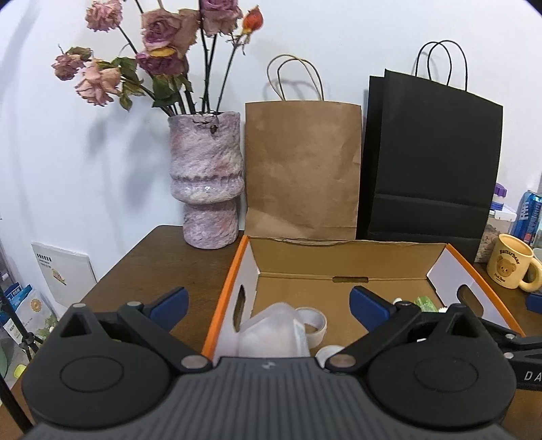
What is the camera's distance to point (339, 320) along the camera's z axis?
0.995ft

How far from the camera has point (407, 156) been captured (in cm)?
34.5

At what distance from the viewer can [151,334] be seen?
0.229ft

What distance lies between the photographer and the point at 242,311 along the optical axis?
274 millimetres

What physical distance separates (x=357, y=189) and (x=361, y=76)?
22.2 centimetres

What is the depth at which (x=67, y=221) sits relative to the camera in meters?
0.639

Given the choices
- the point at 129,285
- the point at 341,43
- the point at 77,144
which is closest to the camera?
the point at 129,285

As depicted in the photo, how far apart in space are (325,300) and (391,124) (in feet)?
0.918

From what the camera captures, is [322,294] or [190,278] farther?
[190,278]

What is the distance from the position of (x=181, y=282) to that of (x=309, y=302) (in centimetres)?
19.5

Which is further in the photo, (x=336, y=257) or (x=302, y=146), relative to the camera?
(x=302, y=146)

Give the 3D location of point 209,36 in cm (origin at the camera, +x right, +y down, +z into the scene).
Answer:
(-8.0, -24.8, 25.7)

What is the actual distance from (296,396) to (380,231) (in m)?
0.395

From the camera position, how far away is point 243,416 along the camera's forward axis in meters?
0.040

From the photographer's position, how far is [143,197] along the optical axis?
1.849 ft

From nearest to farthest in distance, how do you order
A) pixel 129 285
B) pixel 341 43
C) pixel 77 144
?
pixel 129 285 → pixel 341 43 → pixel 77 144

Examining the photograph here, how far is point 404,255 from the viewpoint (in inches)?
13.98

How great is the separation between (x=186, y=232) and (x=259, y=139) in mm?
219

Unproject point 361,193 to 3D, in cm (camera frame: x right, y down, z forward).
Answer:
(16.8, -5.8, 43.9)

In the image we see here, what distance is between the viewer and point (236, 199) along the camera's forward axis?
49.5 cm

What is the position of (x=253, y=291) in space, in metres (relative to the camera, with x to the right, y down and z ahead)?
(-0.022, 0.089, 0.334)

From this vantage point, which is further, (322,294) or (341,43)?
(341,43)

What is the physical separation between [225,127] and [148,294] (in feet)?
0.929
